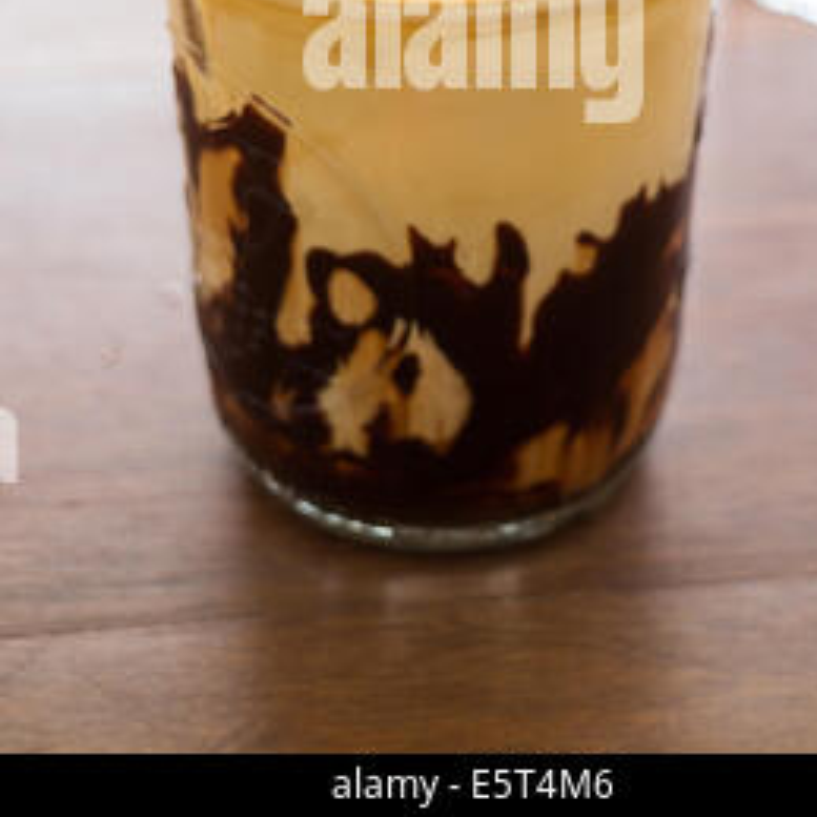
Q: Camera distance of the point at (222, 184)? In cm, please. Leave out the unit.
A: 40
Q: Estimate how far from the lens the point at (389, 241) is. In cm, please. Leave out the unit.
A: 38
Q: Camera-to-jar base at (443, 531) range? In cm, please. Leave out the unit.
A: 41
Q: does the camera sit more than 20 cm from the coffee drink at (436, 118)
A: yes
